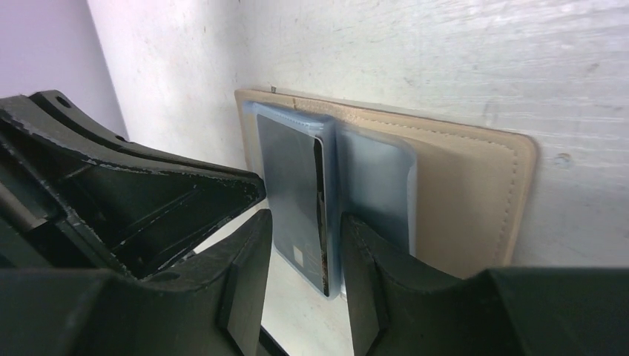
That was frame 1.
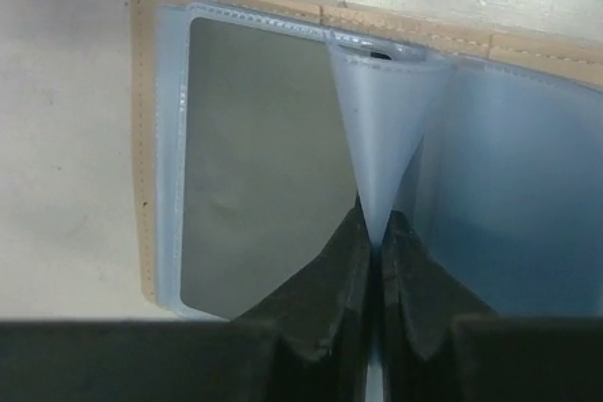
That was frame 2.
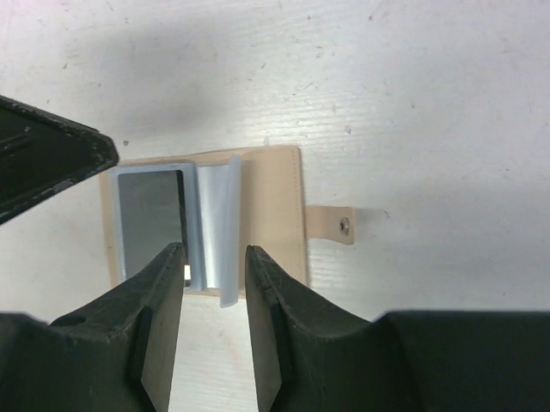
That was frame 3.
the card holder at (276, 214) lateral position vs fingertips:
right by 0.042 m
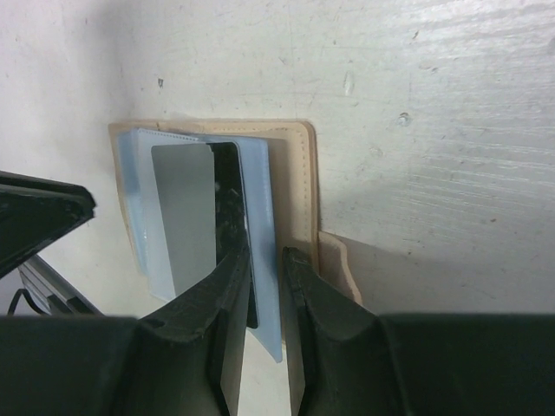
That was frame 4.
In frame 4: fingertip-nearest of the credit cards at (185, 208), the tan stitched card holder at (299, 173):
the tan stitched card holder
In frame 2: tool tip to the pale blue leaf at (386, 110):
0.029 m
